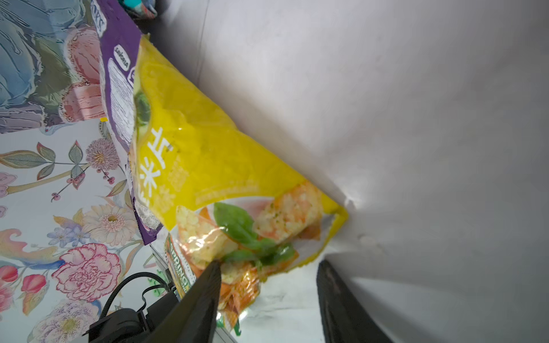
What planar nudge makes the fingers point straight at the yellow pouch near (243, 212)? Answer in a sentence. -> 1 cm to the left and 4 cm up should do it.
What's the depth to the yellow pouch near (243, 212)? Answer in a sentence. -> The yellow pouch near (243, 212) sits about 8 cm away.
